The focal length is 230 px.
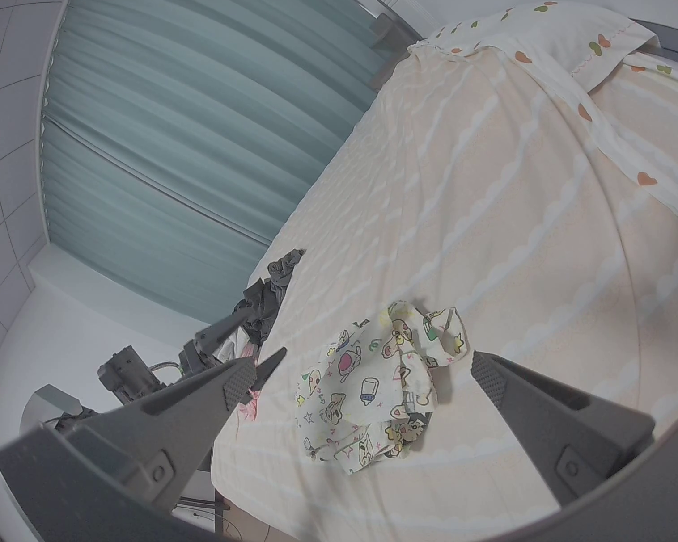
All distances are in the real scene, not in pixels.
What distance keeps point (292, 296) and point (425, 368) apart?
60.8 cm

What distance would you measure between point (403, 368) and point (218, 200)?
176.9 centimetres

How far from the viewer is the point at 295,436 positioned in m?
0.450

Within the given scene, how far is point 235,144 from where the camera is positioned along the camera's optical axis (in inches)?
51.76

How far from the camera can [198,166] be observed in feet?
4.559

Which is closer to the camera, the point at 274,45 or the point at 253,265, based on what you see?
the point at 274,45

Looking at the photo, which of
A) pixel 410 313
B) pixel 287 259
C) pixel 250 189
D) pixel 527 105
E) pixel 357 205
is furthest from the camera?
pixel 250 189

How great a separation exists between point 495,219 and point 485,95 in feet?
0.550

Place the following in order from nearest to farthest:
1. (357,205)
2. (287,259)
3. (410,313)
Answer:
(410,313) < (357,205) < (287,259)

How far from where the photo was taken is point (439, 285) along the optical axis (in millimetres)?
289

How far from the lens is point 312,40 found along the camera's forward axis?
951 mm

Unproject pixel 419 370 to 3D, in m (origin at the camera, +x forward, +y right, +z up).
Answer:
(0.245, 0.089, -0.114)

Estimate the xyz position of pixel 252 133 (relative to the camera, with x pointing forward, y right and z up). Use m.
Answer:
(1.276, -0.568, 0.856)

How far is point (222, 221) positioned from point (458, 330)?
6.162 feet

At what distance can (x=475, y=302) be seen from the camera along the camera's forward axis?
236mm

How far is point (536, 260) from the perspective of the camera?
0.180m

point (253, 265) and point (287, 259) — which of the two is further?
point (253, 265)

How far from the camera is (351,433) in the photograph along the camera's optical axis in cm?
29.4

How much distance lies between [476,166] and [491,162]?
0.071 ft

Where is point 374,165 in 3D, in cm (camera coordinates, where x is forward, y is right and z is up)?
(62.5, 10.1, 30.8)

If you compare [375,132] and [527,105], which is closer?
[527,105]

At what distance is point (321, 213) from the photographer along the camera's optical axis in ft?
2.978

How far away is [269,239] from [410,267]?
168.6 cm
